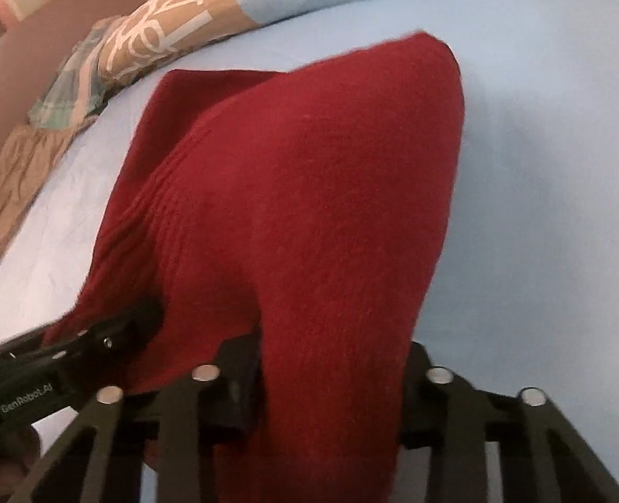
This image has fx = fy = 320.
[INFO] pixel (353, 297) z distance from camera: 0.086 m.
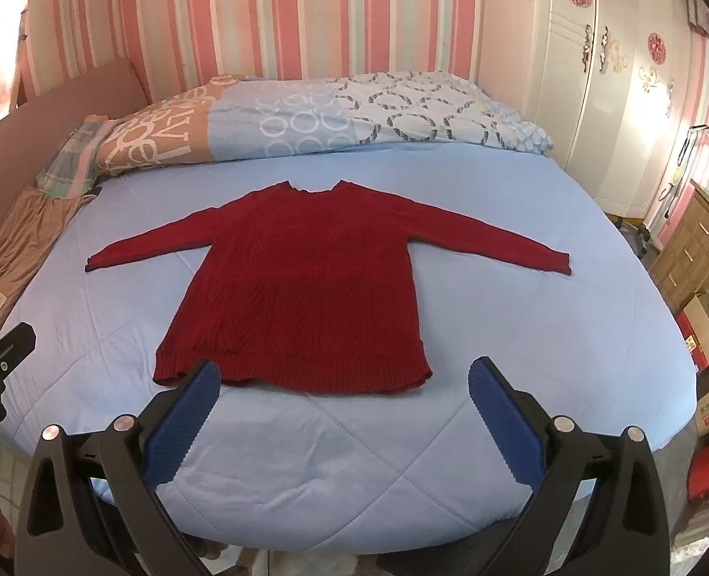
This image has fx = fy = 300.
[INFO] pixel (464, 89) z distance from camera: 1.080 m.
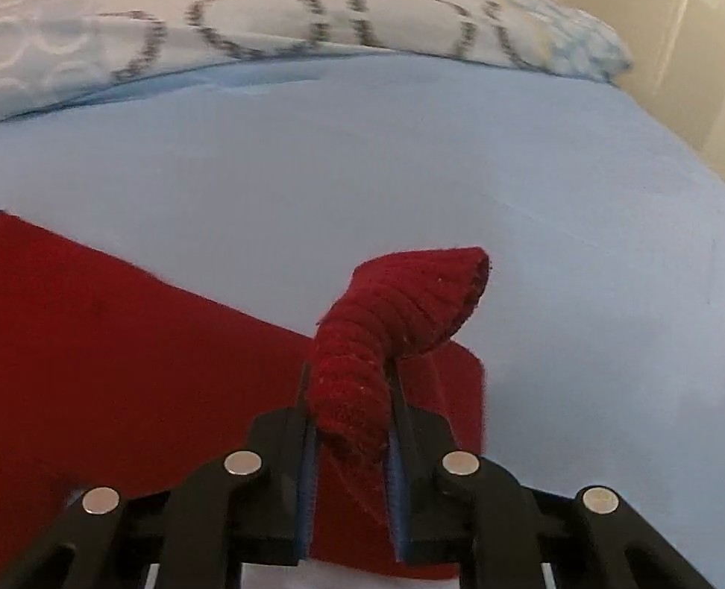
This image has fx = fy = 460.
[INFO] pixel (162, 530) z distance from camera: 0.065 m.
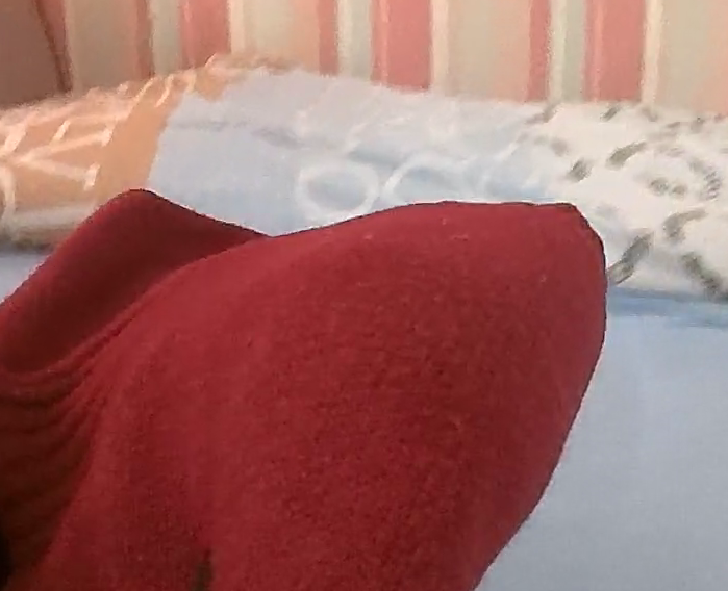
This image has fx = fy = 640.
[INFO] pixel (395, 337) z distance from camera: 0.109 m.
